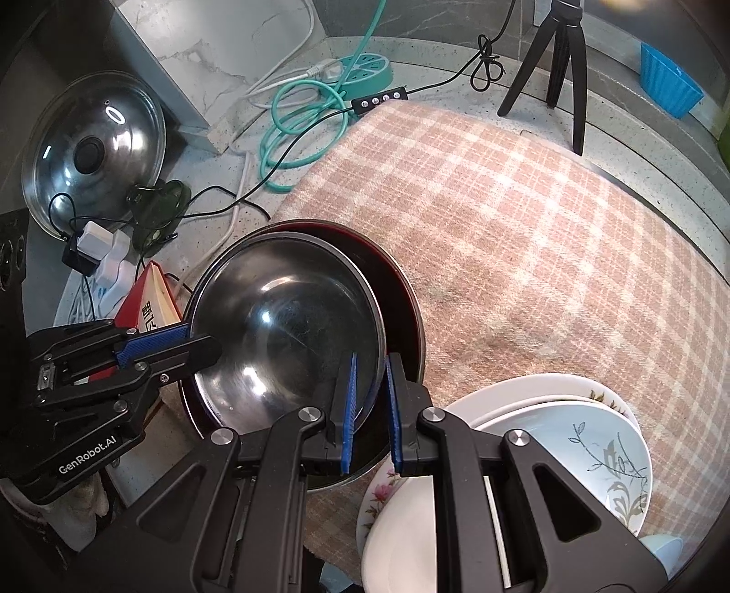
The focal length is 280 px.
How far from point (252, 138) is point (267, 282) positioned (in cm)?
32.4

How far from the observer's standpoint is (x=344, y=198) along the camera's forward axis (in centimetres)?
23.5

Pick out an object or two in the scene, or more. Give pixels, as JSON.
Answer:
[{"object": "pot lid", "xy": [91, 151]}]

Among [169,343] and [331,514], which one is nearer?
[169,343]

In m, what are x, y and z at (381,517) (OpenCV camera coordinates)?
(0.007, 0.110, 0.102)

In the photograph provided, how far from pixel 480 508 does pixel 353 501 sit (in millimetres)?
158

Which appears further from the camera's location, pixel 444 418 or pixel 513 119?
pixel 513 119

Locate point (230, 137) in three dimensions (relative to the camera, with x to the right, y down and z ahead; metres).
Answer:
(-0.215, -0.238, 0.360)

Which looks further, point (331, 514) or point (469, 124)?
point (469, 124)

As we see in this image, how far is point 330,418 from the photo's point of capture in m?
0.078

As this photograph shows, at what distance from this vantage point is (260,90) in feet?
0.925

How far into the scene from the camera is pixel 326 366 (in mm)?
146

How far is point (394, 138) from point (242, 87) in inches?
11.60

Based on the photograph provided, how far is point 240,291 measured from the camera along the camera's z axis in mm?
153

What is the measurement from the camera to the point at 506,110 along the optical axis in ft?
0.864

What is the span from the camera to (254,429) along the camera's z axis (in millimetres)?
133

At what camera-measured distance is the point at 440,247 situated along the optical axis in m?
0.201
